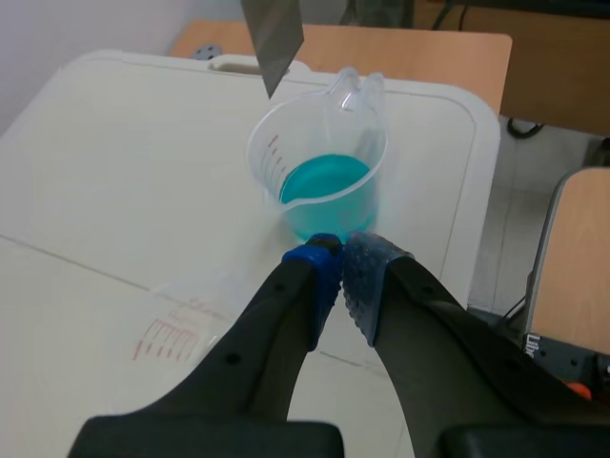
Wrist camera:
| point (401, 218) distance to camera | 307 mm |
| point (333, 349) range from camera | 269 mm |
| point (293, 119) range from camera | 282 mm |
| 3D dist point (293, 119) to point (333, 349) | 172 mm |
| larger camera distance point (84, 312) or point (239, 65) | Point (239, 65) |
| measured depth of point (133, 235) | 355 mm |
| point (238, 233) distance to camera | 333 mm |
